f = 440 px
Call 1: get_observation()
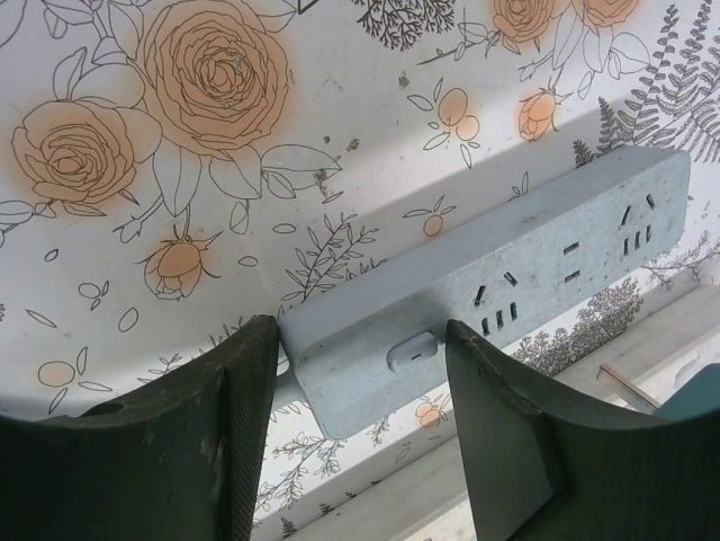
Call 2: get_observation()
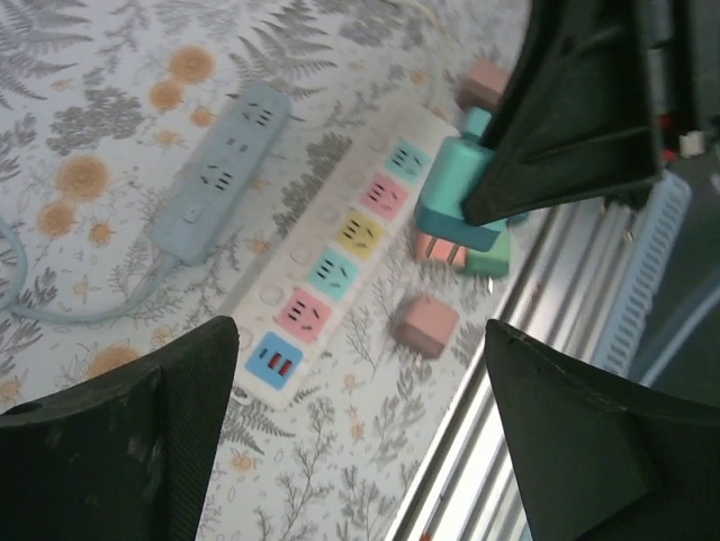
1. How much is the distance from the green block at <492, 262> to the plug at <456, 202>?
roughly 0.204 meters
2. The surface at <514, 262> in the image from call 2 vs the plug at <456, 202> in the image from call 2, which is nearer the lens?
the plug at <456, 202> in the image from call 2
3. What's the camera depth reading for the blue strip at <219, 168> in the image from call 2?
roughly 0.375 meters
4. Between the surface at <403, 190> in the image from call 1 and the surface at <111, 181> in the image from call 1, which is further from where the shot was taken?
the surface at <403, 190> in the image from call 1
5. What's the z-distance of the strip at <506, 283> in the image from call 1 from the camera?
roughly 0.153 meters
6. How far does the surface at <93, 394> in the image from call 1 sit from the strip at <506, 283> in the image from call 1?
roughly 0.140 meters
